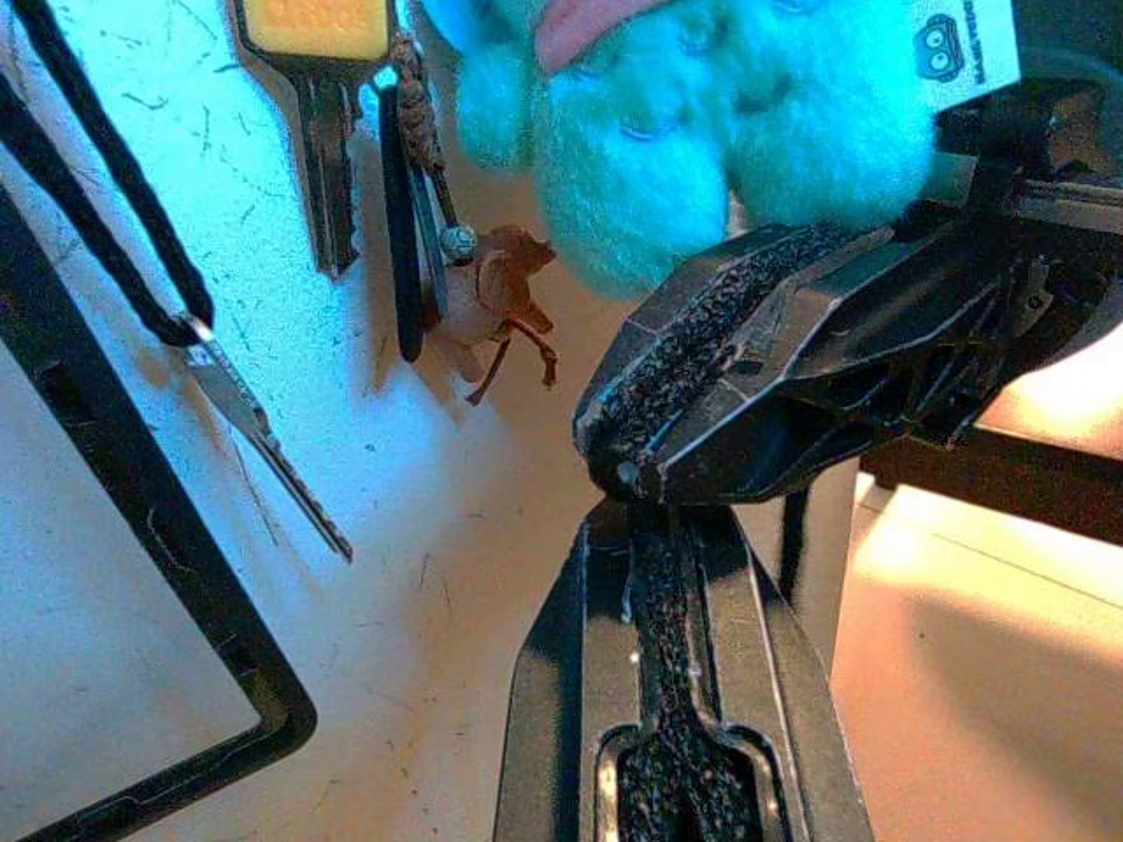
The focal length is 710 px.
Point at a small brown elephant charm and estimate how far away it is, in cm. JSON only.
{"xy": [493, 306], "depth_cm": 13.9}
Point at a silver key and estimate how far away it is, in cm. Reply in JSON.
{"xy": [213, 369], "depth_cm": 10.4}
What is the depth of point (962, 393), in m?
0.122
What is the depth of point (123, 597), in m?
0.110
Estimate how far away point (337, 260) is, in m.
0.122
